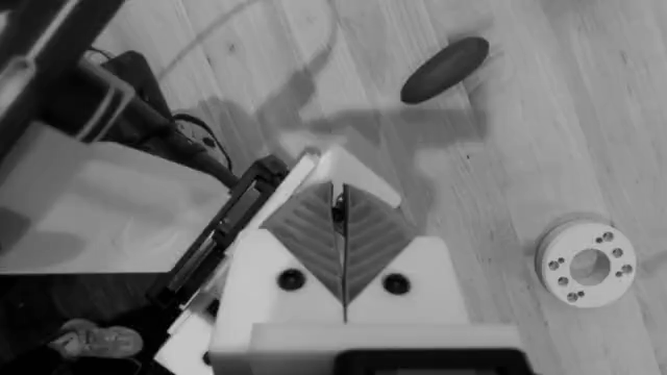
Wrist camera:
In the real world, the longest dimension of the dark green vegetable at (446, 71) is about 0.09 m.
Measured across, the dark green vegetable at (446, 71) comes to 0.03 m.
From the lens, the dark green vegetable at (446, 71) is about 0.35 m away.
